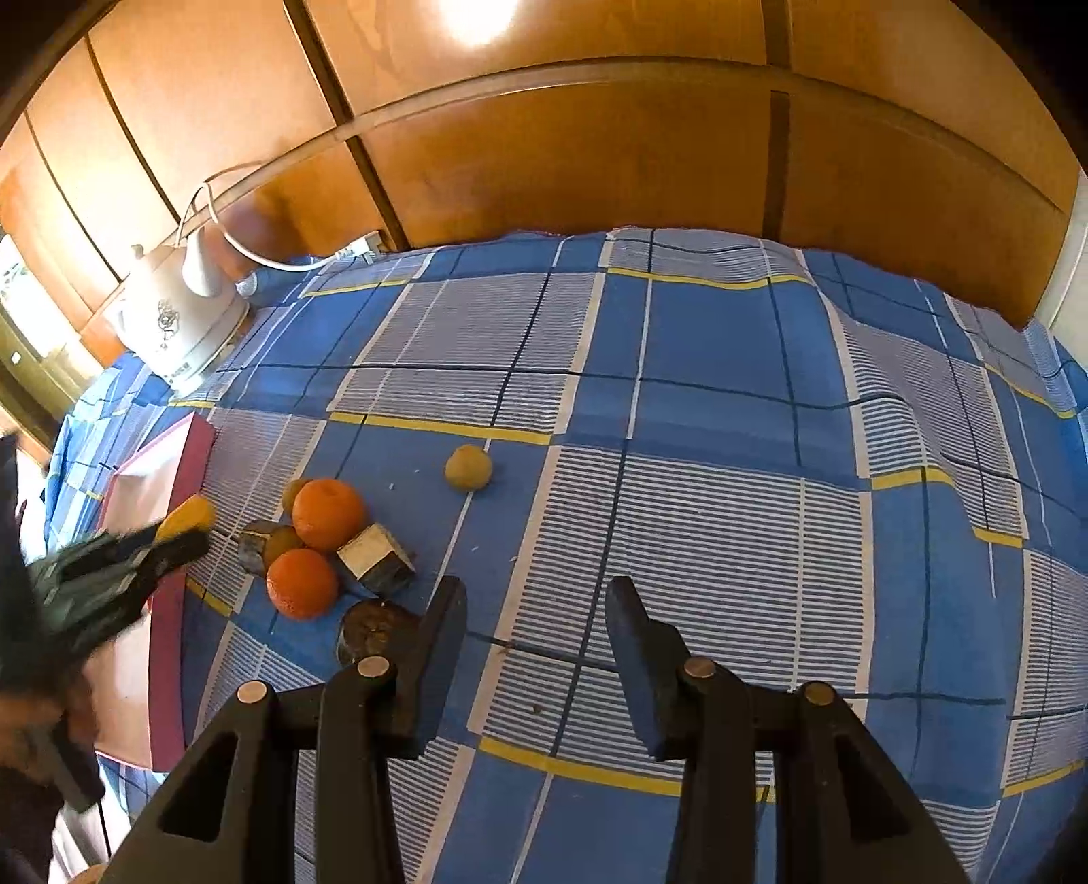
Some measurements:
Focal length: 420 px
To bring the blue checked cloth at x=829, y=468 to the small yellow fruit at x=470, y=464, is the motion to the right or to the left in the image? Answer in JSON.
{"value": "left"}
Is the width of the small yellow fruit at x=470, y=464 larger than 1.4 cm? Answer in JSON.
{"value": true}
